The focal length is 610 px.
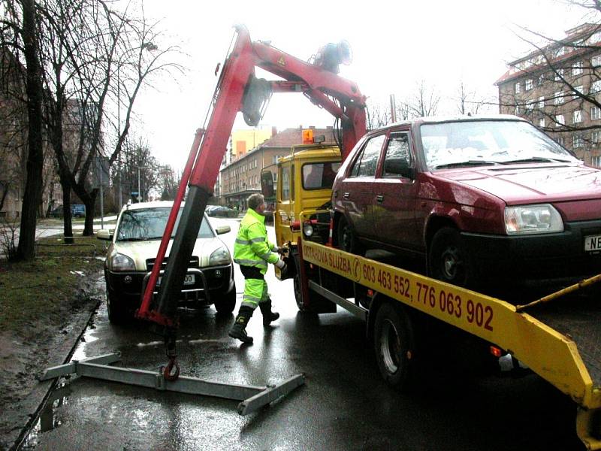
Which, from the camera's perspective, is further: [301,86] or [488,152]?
[301,86]

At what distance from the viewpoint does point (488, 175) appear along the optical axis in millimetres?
4805

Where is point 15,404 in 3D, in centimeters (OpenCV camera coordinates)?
(-250, 156, 534)

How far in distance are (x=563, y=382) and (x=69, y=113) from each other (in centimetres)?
1136

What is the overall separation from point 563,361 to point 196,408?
10.5 ft

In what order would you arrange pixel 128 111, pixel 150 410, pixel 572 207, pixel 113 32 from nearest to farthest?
pixel 572 207, pixel 150 410, pixel 113 32, pixel 128 111

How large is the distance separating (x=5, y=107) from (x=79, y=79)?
3470 millimetres

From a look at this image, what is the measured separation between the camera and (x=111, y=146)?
1617 centimetres

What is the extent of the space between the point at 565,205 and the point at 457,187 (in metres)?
0.85

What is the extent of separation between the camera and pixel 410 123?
19.5 ft

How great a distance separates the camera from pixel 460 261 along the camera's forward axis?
4.61 metres

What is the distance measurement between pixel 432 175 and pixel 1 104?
10.2 meters

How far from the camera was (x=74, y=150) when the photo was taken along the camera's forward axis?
850 inches

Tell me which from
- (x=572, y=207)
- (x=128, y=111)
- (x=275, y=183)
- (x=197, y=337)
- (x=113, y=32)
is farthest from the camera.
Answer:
(x=128, y=111)

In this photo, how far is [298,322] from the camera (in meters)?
8.91

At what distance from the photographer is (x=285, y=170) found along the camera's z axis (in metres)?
11.6

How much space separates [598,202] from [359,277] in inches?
98.7

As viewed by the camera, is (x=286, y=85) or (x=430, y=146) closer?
(x=430, y=146)

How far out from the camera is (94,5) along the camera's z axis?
1000 cm

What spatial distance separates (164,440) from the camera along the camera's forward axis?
4.53 m

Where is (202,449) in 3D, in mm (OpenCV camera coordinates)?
(-698, 1596, 4336)

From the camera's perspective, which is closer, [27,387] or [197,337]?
[27,387]

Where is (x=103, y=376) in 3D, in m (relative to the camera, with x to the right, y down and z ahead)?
(-1.96, 1.50, 6.06)
